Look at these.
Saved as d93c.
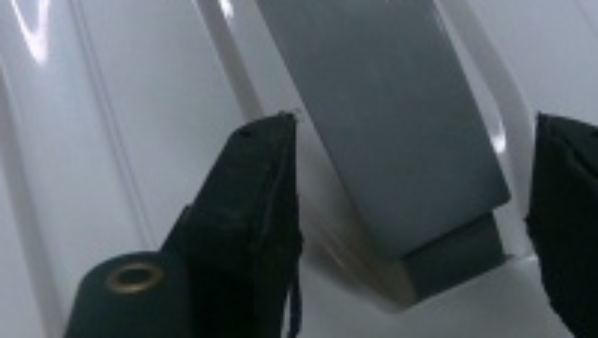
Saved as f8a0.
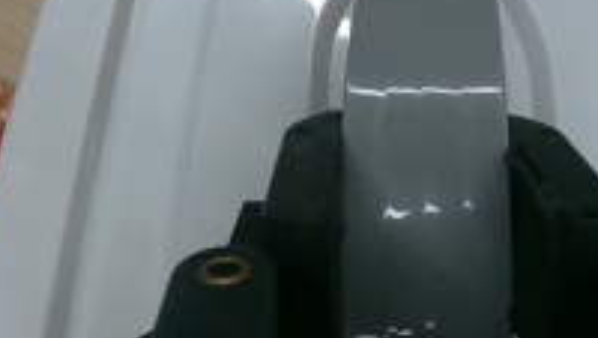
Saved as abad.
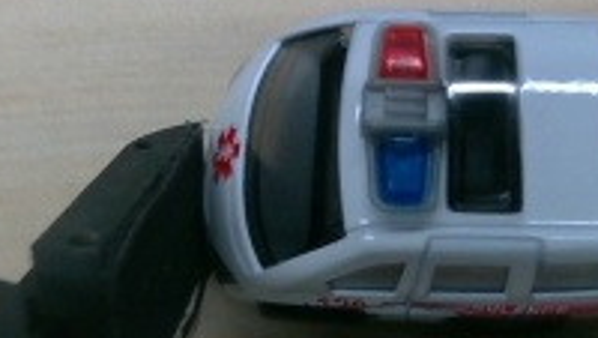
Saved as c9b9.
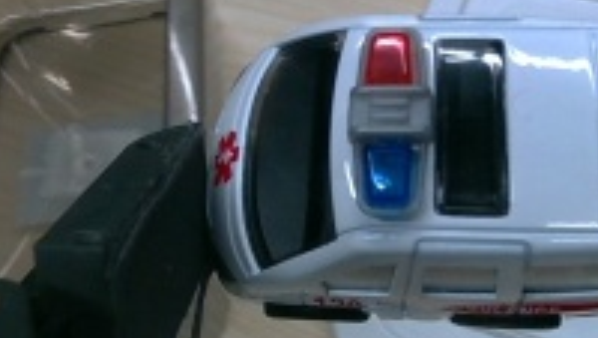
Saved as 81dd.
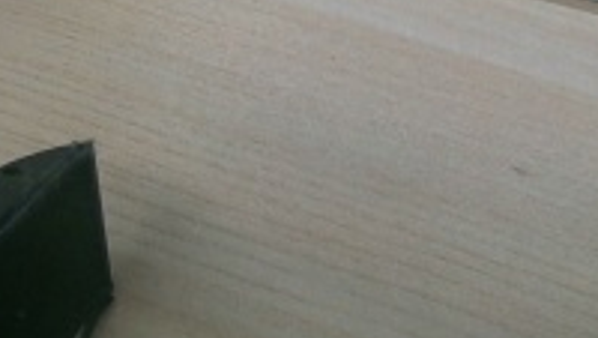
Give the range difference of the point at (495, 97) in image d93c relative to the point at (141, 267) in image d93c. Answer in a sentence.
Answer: The point at (495, 97) in image d93c is 0.180 metres farther back.
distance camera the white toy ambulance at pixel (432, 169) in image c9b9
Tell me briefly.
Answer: Close to 0.079 metres.
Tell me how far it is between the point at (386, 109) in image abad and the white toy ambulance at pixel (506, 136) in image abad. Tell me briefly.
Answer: Just about 0.015 metres.
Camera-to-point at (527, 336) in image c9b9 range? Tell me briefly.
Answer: I'd estimate 0.252 metres.
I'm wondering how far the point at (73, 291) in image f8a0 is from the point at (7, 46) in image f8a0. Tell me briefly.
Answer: Looks like 0.261 metres.
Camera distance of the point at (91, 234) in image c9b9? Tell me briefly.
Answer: It's 0.069 metres away.
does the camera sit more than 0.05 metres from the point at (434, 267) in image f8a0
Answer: Yes.
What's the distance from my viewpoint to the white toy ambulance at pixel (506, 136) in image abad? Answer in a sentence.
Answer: The camera is 0.073 metres from the white toy ambulance at pixel (506, 136) in image abad.
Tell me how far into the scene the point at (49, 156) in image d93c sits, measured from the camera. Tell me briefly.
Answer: Approximately 0.250 metres.
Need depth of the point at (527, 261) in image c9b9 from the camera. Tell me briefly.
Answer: Maybe 0.077 metres.
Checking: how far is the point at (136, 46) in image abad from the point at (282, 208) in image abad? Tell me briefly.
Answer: Estimated: 0.057 metres.
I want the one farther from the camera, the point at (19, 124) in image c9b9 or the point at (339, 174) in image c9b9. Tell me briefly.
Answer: That would be the point at (19, 124) in image c9b9.
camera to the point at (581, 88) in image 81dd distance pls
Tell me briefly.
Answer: 0.106 metres.
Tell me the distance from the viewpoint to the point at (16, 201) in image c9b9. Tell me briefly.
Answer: It's 0.315 metres away.
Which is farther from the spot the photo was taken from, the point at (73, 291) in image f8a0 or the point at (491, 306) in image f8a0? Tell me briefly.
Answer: The point at (73, 291) in image f8a0, it's more distant.
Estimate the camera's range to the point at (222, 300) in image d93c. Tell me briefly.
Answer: Looks like 0.078 metres.
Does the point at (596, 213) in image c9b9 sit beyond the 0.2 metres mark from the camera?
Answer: No.
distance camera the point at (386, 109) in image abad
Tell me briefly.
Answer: 0.071 metres from the camera.
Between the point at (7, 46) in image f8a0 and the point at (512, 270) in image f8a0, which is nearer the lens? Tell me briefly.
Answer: The point at (512, 270) in image f8a0.
